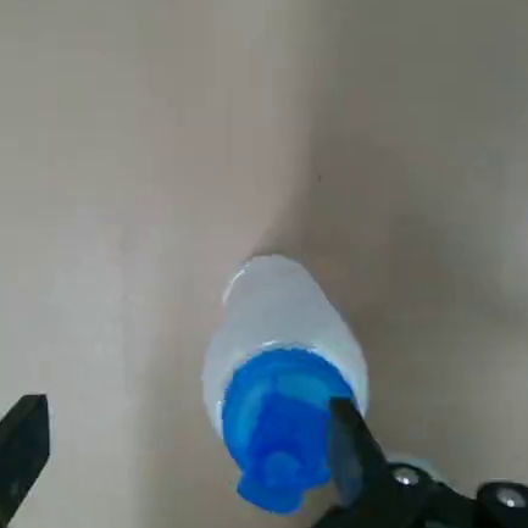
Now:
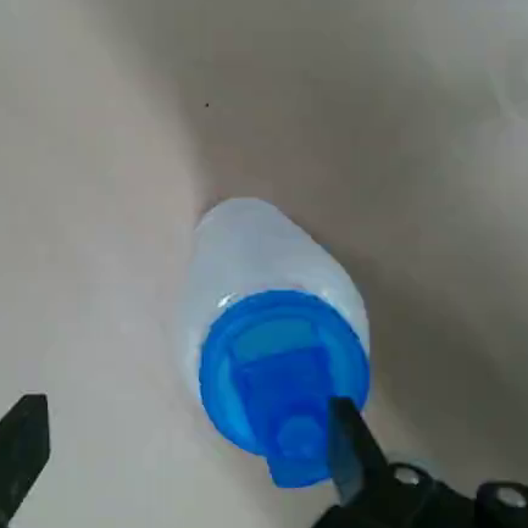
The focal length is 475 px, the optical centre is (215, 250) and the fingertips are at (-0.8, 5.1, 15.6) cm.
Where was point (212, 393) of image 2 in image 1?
[232, 413]
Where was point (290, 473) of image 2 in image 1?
[267, 497]
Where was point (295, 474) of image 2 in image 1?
[271, 499]
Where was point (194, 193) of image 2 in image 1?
[265, 233]
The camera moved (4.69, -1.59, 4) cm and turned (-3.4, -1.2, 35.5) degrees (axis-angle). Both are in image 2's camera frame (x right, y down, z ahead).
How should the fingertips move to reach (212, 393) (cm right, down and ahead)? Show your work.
In image 1: (232, 413)
Lens distortion: small
With the camera's turn undone = (232, 413) rotated by (3.4, 1.2, -35.5) degrees = (323, 342)
Shift in x = 323 − 212 = 111 px
Pixels from centre = 323 − 215 = 108 px
Depth = (focal length × move right − pixels from centre × move ahead) ÷ shift = (475 × 4.69 − 108 × 4) ÷ 111 = (2227.75 − 432) ÷ 111 = 1795.75 ÷ 111 = 16.2 cm
Right of the camera = (x − centre x) × depth ÷ focal length = (212 − 215) × 16.2 ÷ 475 = -0.1 cm
Down from the camera = (y − centre y) × depth ÷ focal length = (393 − 250) × 16.2 ÷ 475 = 4.9 cm
Offset = (right, down, depth) − fingertips = (-0.1, 4.9, 16.2) − (-0.8, 5.1, 15.6) = (0.7, -0.2, 0.6) cm
Would the fingertips close on that exact spot? maybe
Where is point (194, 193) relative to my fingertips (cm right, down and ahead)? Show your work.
In image 1: (265, 233)
Lens distortion: small
With the camera's turn undone = (265, 233) rotated by (3.4, 1.2, -35.5) degrees = (247, 177)
Shift in x = 247 − 194 = 53 px
Pixels from centre = 247 − 215 = 32 px
Depth = (focal length × move right − pixels from centre × move ahead) ÷ shift = (475 × 4.69 − 32 × 4) ÷ 53 = (2227.75 − 128) ÷ 53 = 2099.75 ÷ 53 = 39.6 cm
Right of the camera = (x − centre x) × depth ÷ focal length = (194 − 215) × 39.6 ÷ 475 = -1.8 cm
Down from the camera = (y − centre y) × depth ÷ focal length = (193 − 250) × 39.6 ÷ 475 = -4.8 cm
Offset = (right, down, depth) − fingertips = (-1.8, -4.8, 39.6) − (-0.8, 5.1, 15.6) = (-1.0, -9.9, 24.0) cm
Would the fingertips close on that exact spot? no
